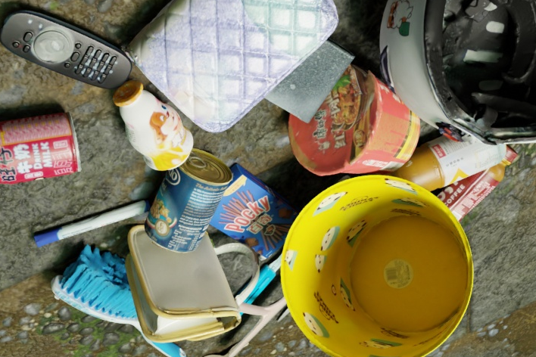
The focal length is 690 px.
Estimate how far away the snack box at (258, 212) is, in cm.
94.8
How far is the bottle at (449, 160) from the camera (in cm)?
98.2
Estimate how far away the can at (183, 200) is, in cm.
85.3
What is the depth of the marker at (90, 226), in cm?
86.5
